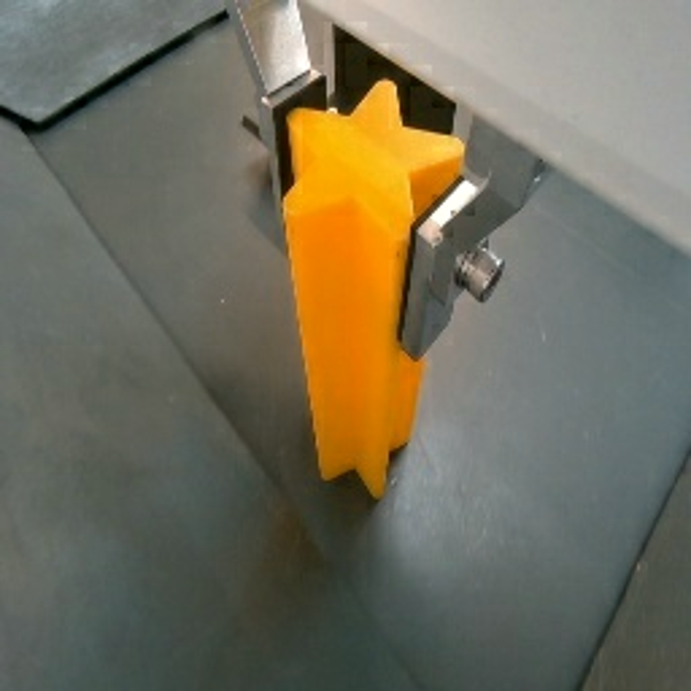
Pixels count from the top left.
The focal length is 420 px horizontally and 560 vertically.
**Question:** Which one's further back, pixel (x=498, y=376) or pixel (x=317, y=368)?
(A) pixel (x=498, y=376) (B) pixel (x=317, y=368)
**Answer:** A

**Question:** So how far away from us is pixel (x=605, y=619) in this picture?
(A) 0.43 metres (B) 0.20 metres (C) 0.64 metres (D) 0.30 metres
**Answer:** B

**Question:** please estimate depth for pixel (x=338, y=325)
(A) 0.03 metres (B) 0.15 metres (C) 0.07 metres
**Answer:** B

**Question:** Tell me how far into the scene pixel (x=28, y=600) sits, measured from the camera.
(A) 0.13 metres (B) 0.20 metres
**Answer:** A

